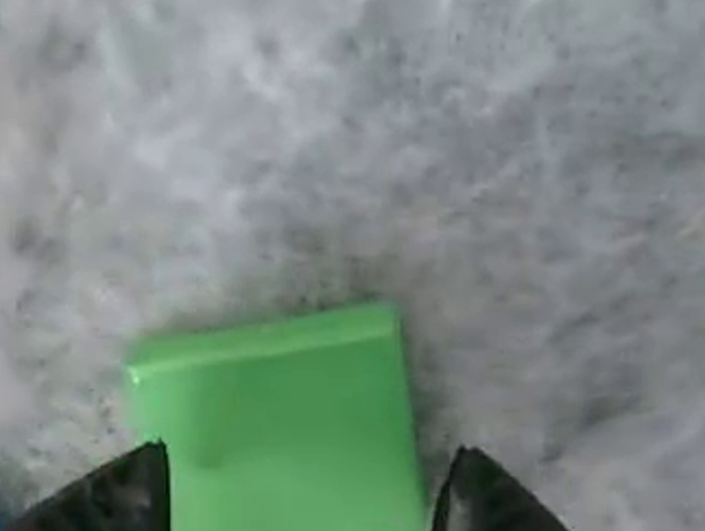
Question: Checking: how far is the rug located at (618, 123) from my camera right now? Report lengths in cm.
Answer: 11.9 centimetres

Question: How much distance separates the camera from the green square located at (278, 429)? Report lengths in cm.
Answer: 12.6 centimetres

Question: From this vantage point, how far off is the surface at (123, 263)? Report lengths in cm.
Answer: 12.1 centimetres

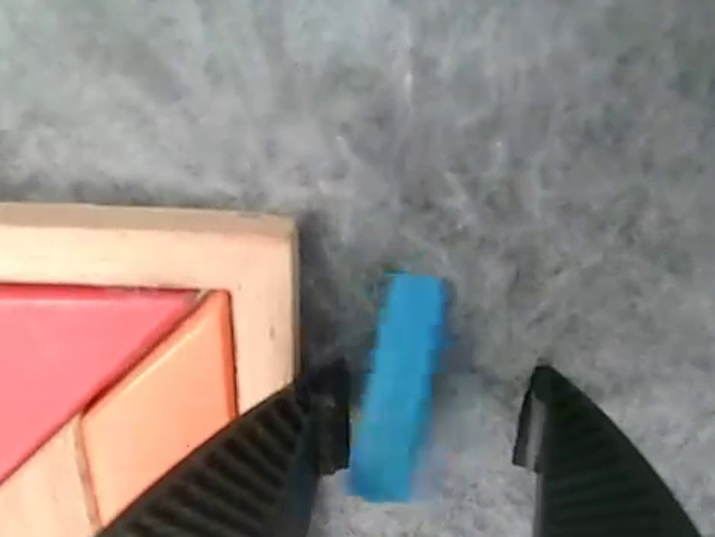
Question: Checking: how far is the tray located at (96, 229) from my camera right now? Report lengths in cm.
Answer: 10.2 centimetres

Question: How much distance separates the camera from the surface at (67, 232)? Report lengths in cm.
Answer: 10.3 centimetres

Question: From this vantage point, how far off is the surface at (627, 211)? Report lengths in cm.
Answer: 10.4 centimetres

